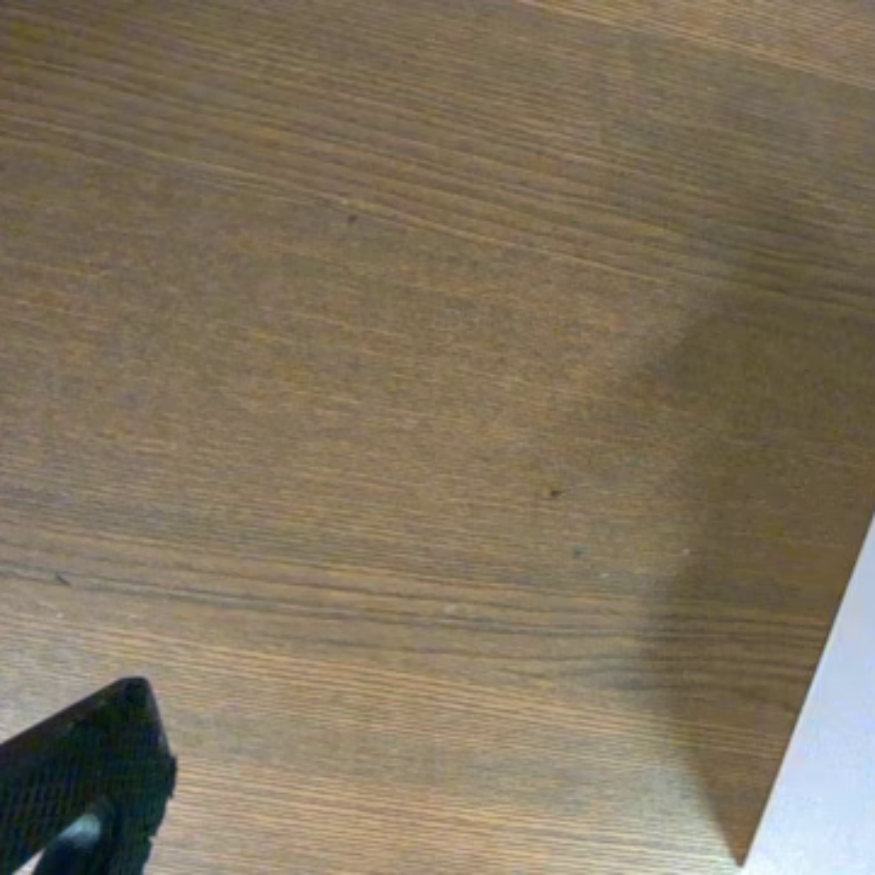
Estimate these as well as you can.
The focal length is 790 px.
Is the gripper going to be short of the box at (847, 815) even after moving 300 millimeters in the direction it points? No.
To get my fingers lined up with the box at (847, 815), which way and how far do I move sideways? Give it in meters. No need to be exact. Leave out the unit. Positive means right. +0.11
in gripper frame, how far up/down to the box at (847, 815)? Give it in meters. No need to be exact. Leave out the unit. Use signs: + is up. -0.18
